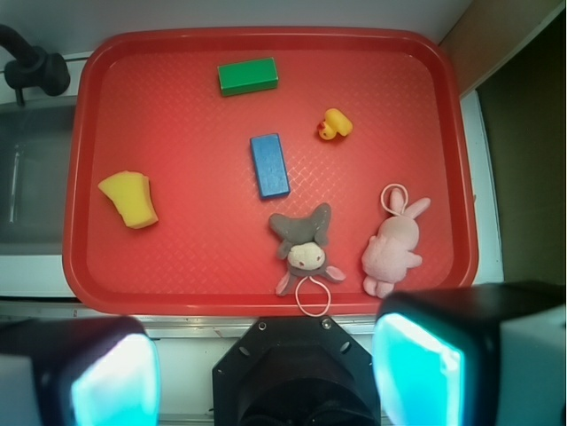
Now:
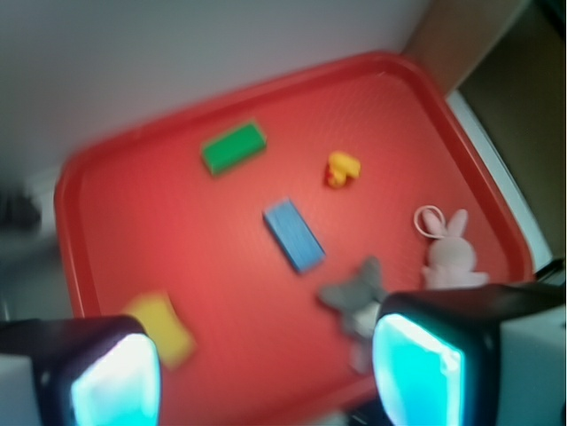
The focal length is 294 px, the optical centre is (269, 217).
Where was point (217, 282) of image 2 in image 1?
[192, 182]
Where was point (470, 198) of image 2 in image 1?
[444, 195]
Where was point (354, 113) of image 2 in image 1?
[368, 81]
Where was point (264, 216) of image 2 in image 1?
[251, 142]
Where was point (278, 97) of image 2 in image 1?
[305, 44]
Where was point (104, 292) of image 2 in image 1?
[99, 158]
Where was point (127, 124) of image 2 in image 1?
[165, 25]
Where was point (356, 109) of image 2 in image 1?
[371, 79]
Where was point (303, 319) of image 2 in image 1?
[251, 239]
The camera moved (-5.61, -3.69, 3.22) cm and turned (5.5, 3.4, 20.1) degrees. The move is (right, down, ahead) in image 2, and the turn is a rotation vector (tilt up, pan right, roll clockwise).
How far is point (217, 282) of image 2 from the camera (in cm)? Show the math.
Same point in image 1: (192, 182)
Lens distortion: small
Without the rotation = (192, 182) rotated by (-5.5, -3.4, -20.1) degrees = (171, 241)
Parallax in x = 171 - 217 = -46 px
Pixels from centre = 171 - 269 = -98 px
Depth = (focal length × move right - pixels from centre × move ahead) / parallax = (294 × (-5.61) - (-98) × 3.22) / (-46) = (-1649.34 - (-315.56)) / (-46) = -1333.78 / (-46) = 29.0 cm
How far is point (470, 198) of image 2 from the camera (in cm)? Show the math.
Same point in image 1: (444, 195)
Lens distortion: too large to triangulate
Estimated depth ≈ 30.5 cm
